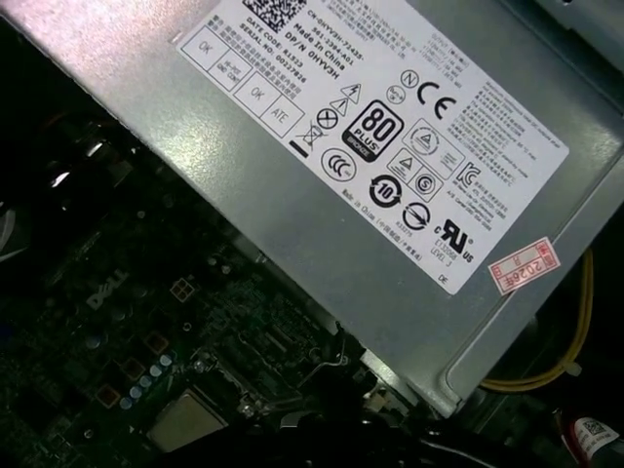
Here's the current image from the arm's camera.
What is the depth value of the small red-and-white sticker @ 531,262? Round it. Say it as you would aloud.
eight centimetres
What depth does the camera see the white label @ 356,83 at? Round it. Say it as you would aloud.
eight centimetres
